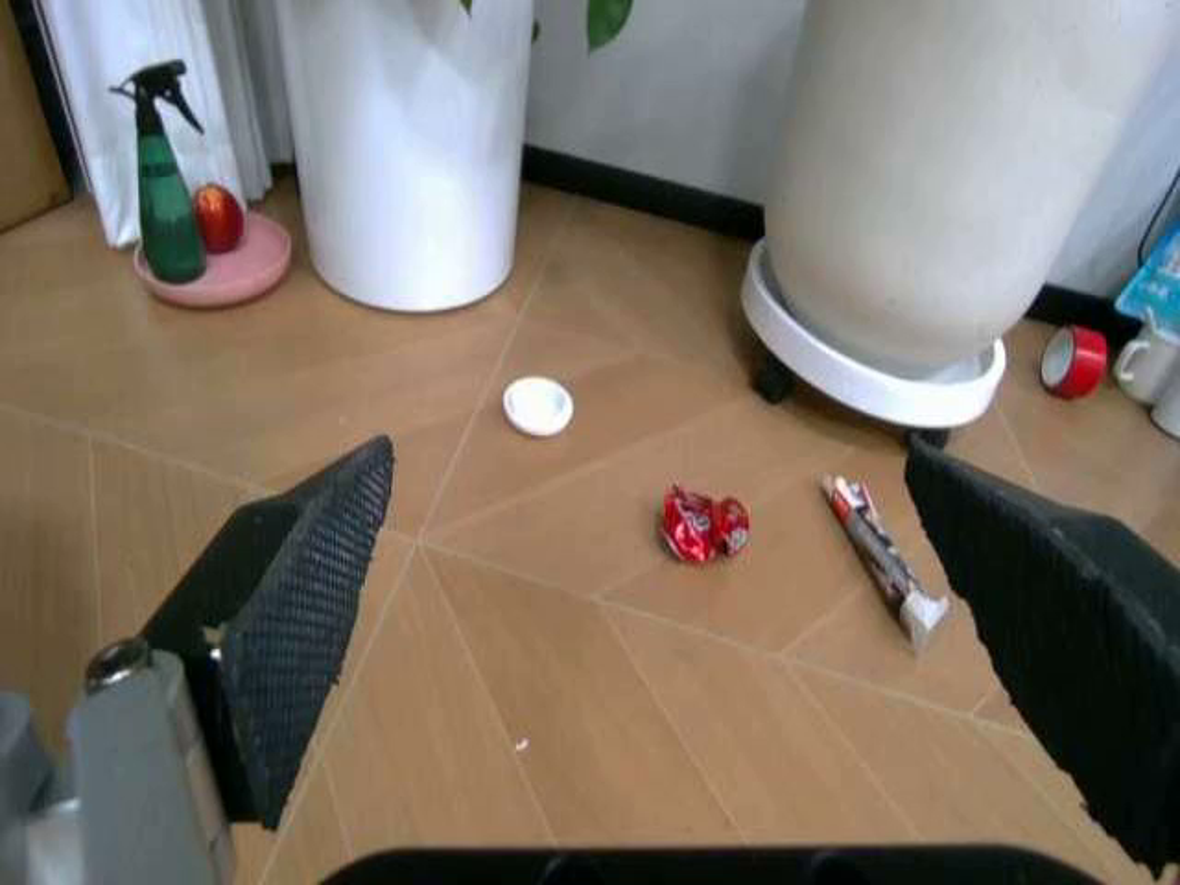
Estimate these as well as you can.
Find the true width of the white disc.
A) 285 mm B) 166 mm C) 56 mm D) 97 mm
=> D
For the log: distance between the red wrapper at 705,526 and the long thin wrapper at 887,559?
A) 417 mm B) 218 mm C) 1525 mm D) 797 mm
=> B
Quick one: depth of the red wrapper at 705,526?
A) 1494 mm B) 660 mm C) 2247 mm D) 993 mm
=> B
